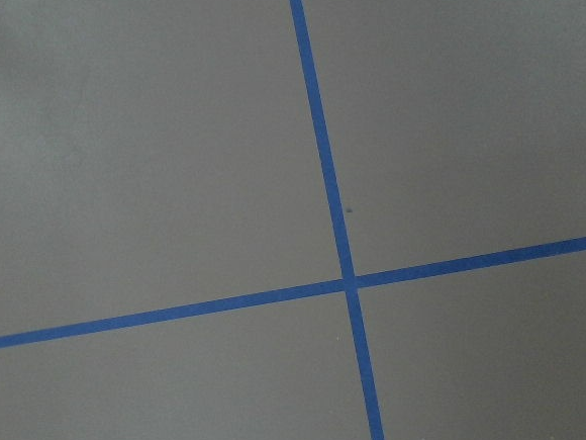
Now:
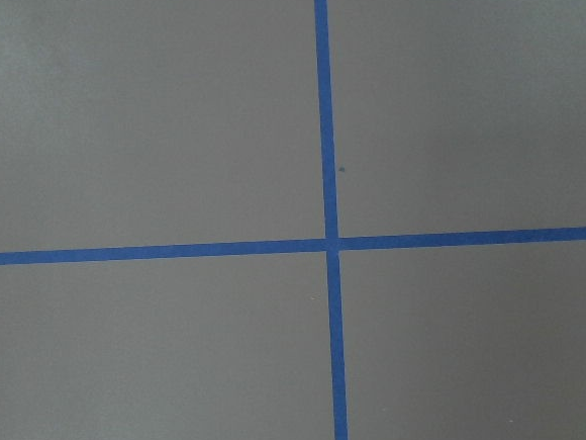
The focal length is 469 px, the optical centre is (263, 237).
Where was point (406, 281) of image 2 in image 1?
[427, 311]
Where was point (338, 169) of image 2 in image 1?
[346, 210]
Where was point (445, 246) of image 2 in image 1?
[460, 271]
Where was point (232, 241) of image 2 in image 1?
[254, 292]
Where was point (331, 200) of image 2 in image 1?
[343, 241]
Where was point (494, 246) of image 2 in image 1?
[510, 265]
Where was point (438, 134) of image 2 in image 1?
[438, 163]
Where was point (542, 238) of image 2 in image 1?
[557, 251]
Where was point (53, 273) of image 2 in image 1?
[91, 343]
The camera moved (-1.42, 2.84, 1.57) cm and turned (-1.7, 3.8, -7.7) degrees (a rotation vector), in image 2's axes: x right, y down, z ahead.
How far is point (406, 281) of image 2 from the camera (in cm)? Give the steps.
In image 1: (427, 311)
Lens distortion: small
With the camera's turn undone = (427, 311) rotated by (1.7, -3.8, 7.7) degrees = (382, 314)
Shift in y = 314 - 281 = 33 px
Pixels from centre = 314 - 237 = 77 px
Depth = (focal length * move down - pixels from centre * move ahead) / shift = (469 * 2.84 - 77 * 1.57) / 33 = (1331.96 - 120.89) / 33 = 1211.07 / 33 = 36.7 cm
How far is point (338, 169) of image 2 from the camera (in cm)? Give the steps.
In image 1: (346, 210)
Lens distortion: small
With the camera's turn undone = (346, 210) rotated by (1.7, -3.8, 7.7) degrees = (318, 206)
Shift in y = 206 - 169 = 37 px
Pixels from centre = 206 - 237 = -31 px
Depth = (focal length * move down - pixels from centre * move ahead) / shift = (469 * 2.84 - (-31) * 1.57) / 37 = (1331.96 - (-48.67)) / 37 = 1380.63 / 37 = 37.3 cm
